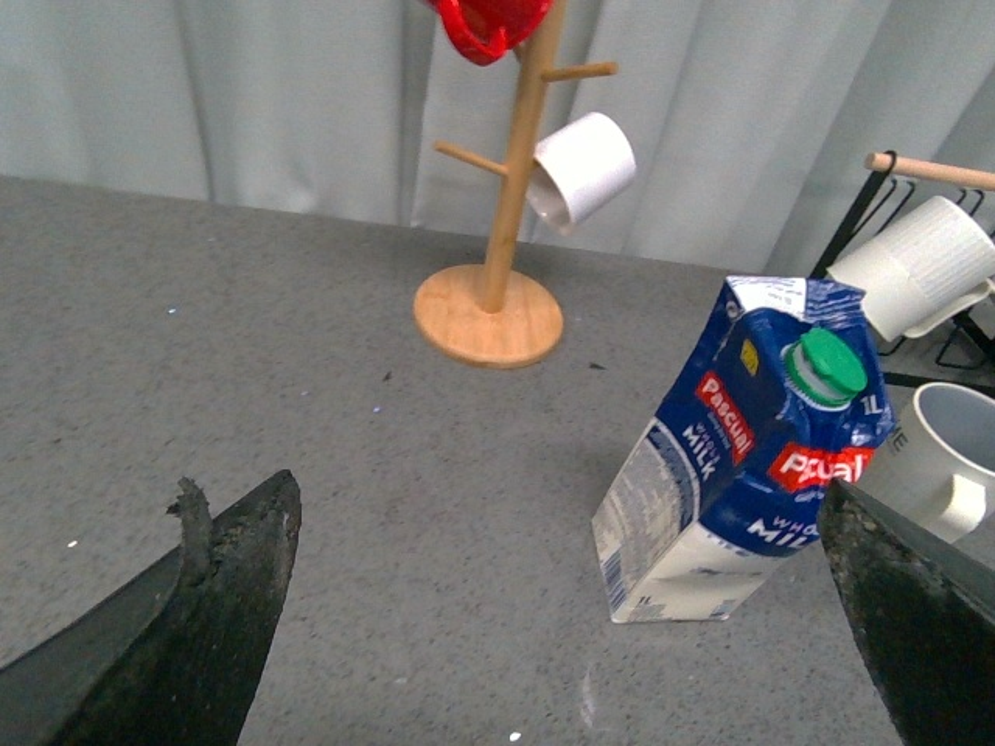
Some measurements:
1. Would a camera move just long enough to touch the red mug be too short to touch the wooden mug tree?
yes
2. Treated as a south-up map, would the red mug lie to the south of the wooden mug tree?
yes
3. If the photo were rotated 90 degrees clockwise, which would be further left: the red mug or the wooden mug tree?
the wooden mug tree
